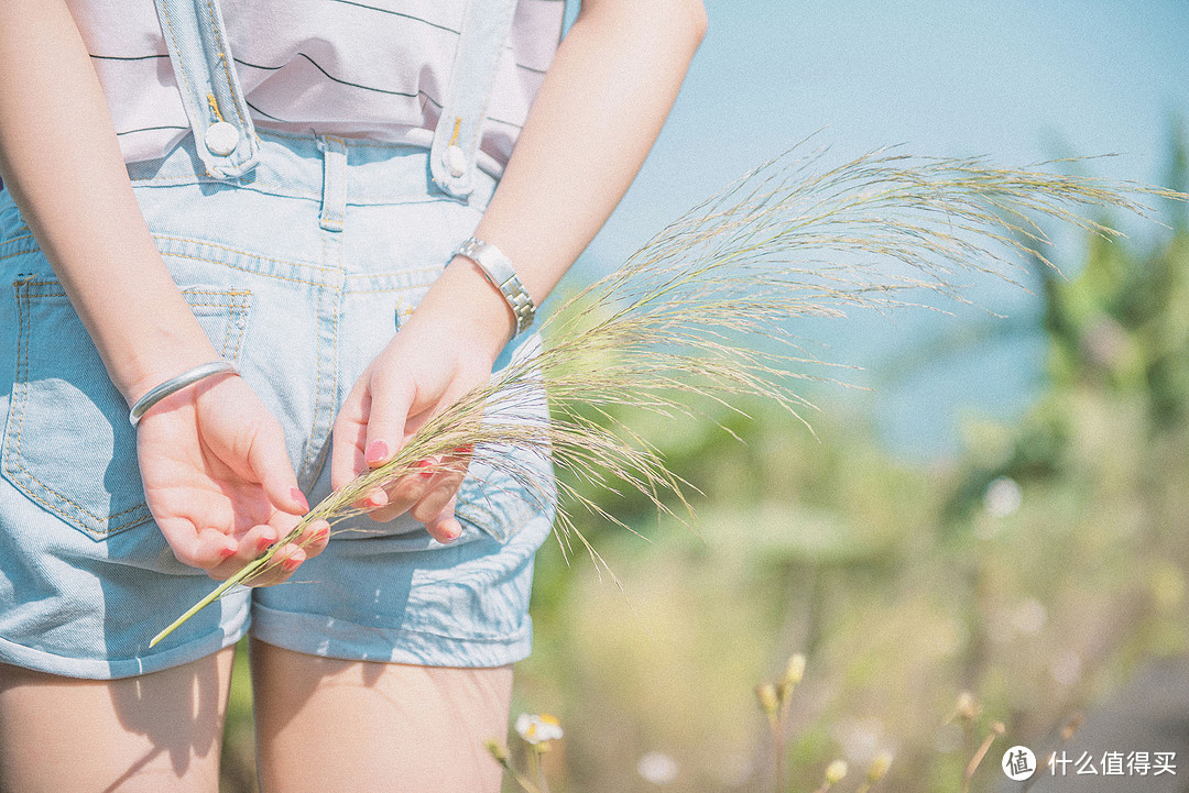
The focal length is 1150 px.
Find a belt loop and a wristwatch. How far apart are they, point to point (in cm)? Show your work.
Belt loop: at (333, 182), depth ≈ 63.9 cm
Wristwatch: at (501, 278), depth ≈ 63.6 cm
Difference in the image plane ≈ 10.8 cm
Depth difference = 63.9 − 63.6 = 0.3 cm
Total distance = √(difference in the image plane² + depth difference²) = √(10.8² + 0.3²) = 10.8 cm
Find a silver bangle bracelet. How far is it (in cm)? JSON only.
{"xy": [177, 386], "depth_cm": 56.2}
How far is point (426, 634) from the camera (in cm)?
66.3
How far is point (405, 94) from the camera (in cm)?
64.9
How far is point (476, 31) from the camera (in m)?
0.668
